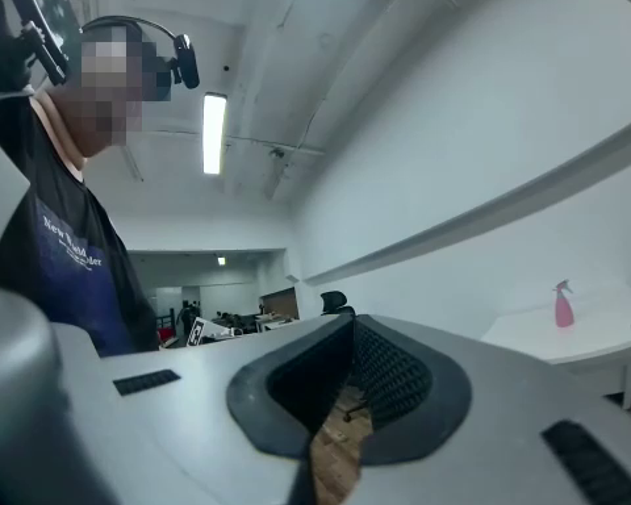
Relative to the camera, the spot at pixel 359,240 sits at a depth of 2.05 meters.
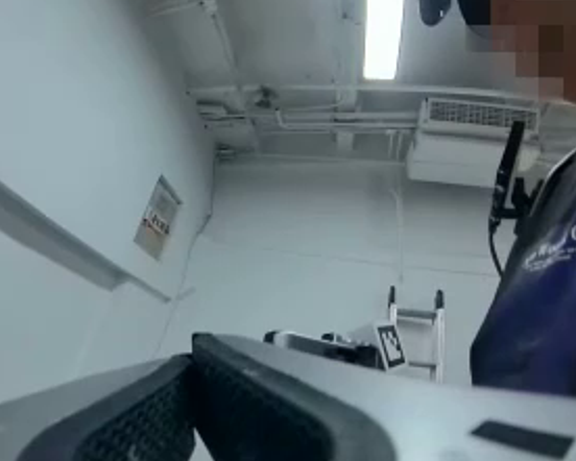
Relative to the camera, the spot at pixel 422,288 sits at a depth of 2.66 meters.
